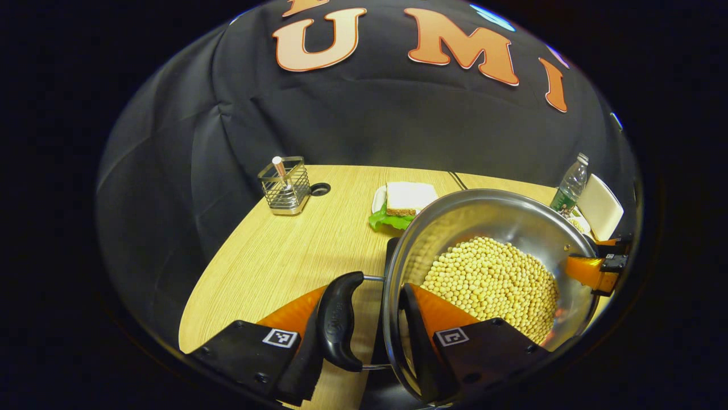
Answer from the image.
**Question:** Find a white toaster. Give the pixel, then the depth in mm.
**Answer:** no white toaster visible

**Question:** How much more distant than the point at [299, 323] is the point at [386, 162]?
**Answer:** 534 millimeters

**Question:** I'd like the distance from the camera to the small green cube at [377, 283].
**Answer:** not in this picture

**Question:** Is it more than 1000 millimeters from the camera to the point at [303, 115]?
**Answer:** no

**Question:** Where in the image can you see a creased black cloth wall?
**Answer:** [352, 125]

